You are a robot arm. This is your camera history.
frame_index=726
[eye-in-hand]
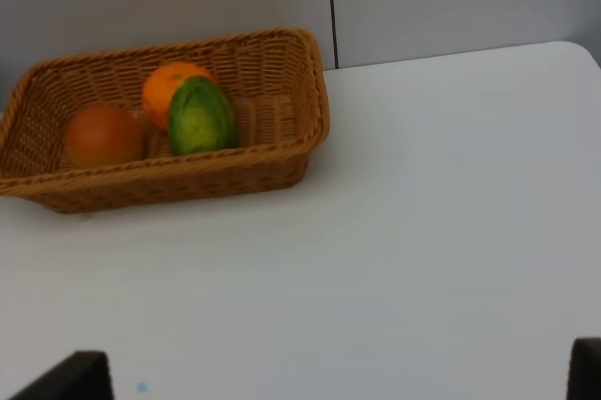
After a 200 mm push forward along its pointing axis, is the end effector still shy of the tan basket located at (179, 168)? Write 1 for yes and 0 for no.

1

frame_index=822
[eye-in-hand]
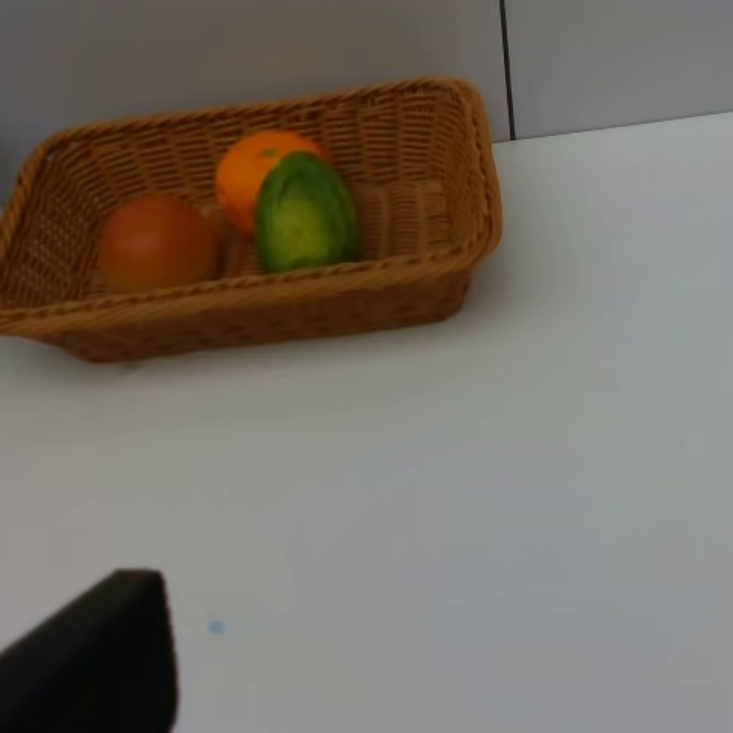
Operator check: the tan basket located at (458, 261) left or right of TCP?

left

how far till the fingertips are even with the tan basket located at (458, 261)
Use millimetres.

384

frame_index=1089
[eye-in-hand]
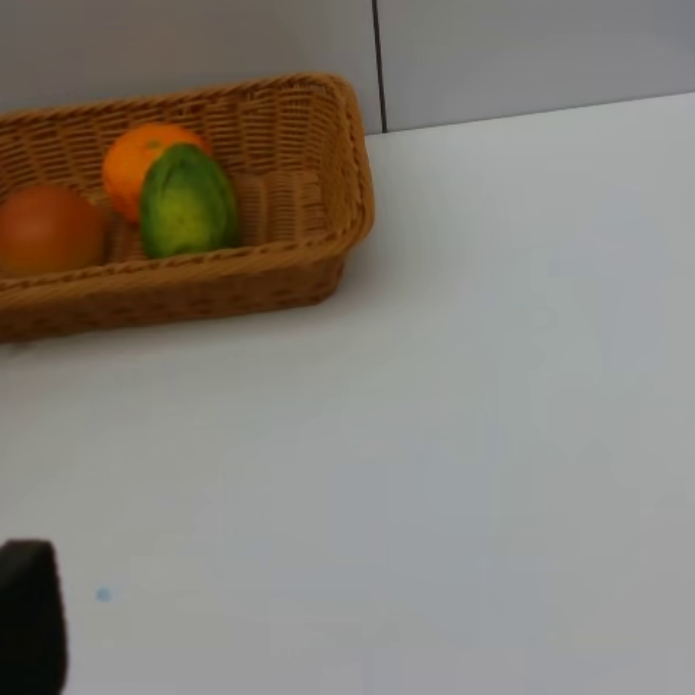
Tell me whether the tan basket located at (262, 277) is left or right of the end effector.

left

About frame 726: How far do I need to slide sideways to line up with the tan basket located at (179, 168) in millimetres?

left by 117

